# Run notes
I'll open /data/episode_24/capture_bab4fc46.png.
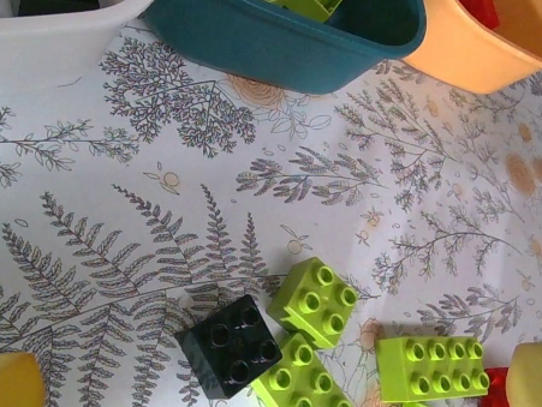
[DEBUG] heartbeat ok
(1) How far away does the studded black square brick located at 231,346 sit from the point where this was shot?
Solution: About 190 mm
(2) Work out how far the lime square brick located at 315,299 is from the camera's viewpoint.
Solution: About 216 mm
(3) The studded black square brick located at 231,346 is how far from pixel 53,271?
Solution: About 76 mm
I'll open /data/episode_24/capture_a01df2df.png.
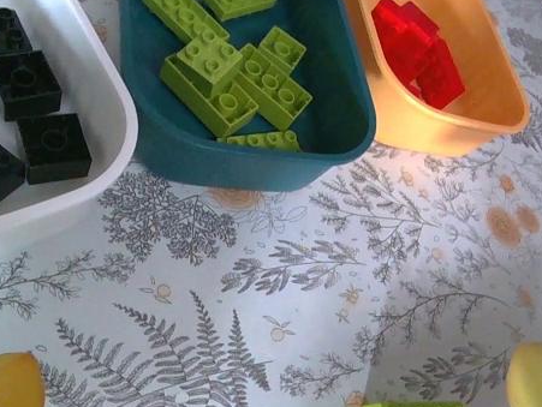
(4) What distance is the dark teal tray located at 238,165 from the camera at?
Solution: About 269 mm
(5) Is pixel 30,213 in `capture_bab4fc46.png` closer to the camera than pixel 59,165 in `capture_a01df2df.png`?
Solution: Yes
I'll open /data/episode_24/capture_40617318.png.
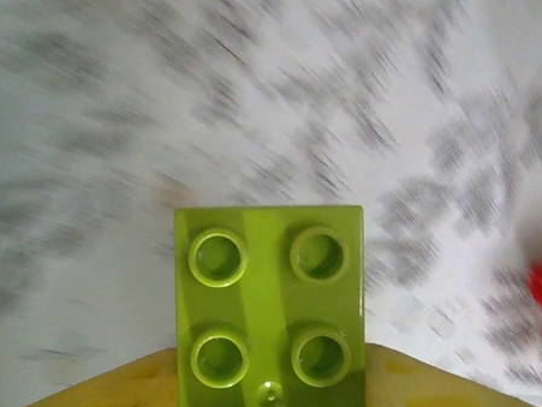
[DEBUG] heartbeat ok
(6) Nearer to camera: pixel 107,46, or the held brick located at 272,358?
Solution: The held brick located at 272,358
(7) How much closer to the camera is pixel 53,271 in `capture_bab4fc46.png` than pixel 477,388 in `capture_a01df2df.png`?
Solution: 148 mm
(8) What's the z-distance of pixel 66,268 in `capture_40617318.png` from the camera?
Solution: About 150 mm
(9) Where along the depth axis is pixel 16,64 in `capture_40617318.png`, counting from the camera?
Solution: About 160 mm
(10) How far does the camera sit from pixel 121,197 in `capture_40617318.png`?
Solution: About 154 mm
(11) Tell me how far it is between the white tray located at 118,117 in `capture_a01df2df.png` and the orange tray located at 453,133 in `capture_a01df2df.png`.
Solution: About 263 mm
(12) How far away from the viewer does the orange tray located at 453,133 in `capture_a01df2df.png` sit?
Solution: About 374 mm
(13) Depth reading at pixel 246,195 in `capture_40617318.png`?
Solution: About 155 mm
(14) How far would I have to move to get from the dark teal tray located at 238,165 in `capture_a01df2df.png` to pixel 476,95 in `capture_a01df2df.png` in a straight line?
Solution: About 295 mm
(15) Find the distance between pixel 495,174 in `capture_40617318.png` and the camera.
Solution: About 158 mm
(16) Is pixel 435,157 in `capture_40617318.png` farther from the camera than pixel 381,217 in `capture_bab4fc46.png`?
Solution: No
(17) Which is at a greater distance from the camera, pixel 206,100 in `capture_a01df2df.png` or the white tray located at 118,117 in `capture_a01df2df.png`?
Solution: Pixel 206,100 in `capture_a01df2df.png`
